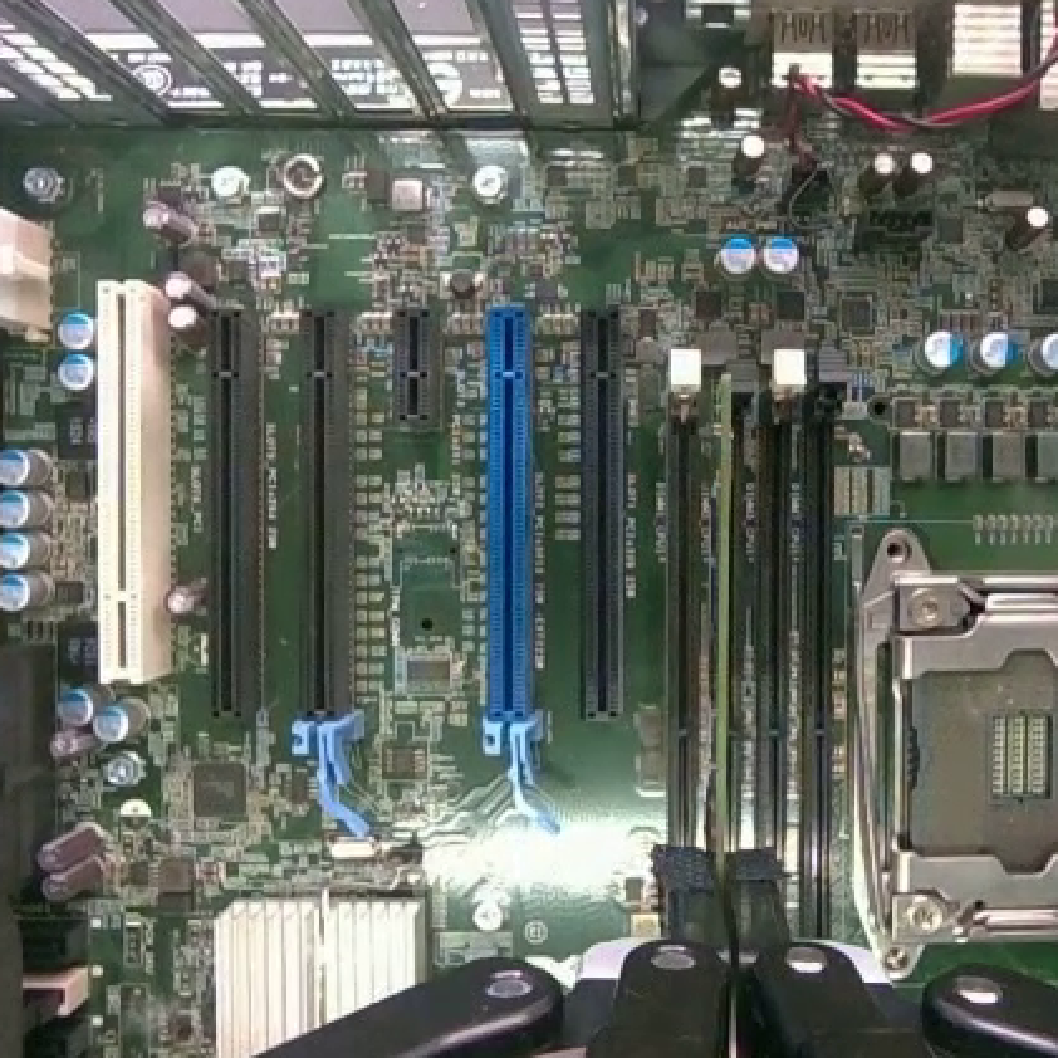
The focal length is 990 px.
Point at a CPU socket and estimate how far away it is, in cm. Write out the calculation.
Position in the image: (1026, 802)
Opposite edges: (1025, 575), (1029, 939)
Apparent size = √((1029 - 1025)² + (939 - 575)²) = 364 px
Actual size ≈ 8.4 cm
Distance = focal length · actual size / apparent size = 990 · 8.4 / 364 = 22.8 cm
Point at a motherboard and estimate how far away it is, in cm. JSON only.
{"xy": [539, 518], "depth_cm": 22.7}
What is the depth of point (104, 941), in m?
0.226
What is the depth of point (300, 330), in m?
0.223
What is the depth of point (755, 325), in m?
0.228
